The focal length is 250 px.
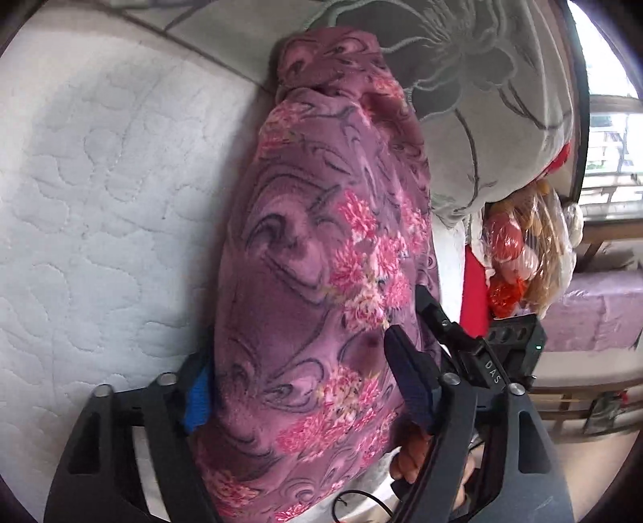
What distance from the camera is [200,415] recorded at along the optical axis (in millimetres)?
71

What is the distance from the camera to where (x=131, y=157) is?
3.08 inches

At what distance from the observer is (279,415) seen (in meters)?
0.079

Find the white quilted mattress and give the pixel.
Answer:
(101, 181)

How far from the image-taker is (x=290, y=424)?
3.15 inches

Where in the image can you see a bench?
(595,322)

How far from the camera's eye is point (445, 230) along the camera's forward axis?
363 millimetres

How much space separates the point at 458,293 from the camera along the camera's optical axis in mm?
407

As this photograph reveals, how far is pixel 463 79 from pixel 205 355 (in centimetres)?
29.2

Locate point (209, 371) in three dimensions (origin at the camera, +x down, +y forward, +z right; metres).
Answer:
(0.042, 0.086, -0.041)

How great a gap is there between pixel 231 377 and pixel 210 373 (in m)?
0.012

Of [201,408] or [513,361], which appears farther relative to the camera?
[513,361]

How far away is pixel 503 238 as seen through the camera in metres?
0.617

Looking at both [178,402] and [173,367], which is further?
[173,367]

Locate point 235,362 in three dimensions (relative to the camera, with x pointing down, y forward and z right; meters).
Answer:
(0.036, 0.083, -0.028)

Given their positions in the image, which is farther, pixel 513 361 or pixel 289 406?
pixel 513 361

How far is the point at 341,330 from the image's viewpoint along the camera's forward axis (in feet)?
0.307

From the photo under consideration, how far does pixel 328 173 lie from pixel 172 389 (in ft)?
0.325

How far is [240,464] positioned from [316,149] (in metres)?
0.132
